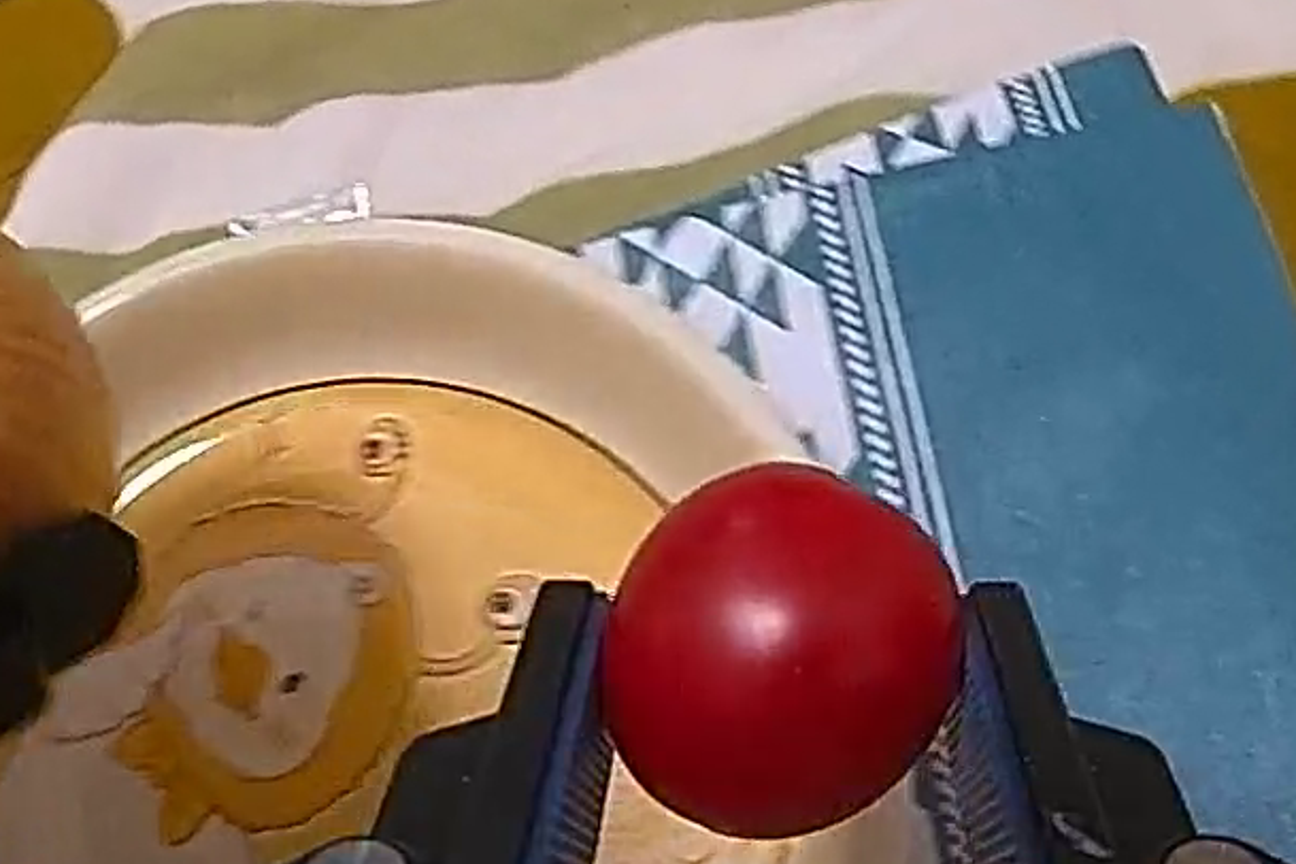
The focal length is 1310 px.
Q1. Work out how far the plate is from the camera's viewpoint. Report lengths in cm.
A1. 23.8 cm

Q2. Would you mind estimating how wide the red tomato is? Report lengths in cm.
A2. 2.9 cm

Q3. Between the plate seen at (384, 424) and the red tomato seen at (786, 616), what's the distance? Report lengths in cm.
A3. 15.4 cm

